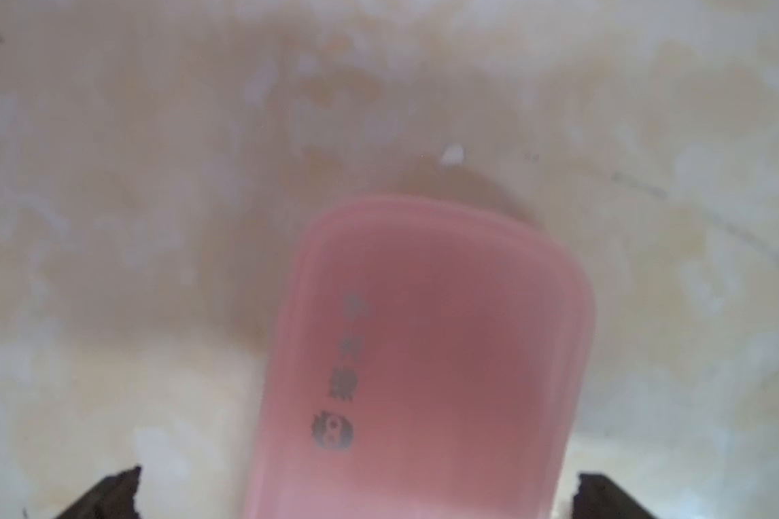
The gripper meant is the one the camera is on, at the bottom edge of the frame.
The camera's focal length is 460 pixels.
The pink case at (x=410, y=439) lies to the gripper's right.
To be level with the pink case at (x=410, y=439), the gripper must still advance 29 millimeters.
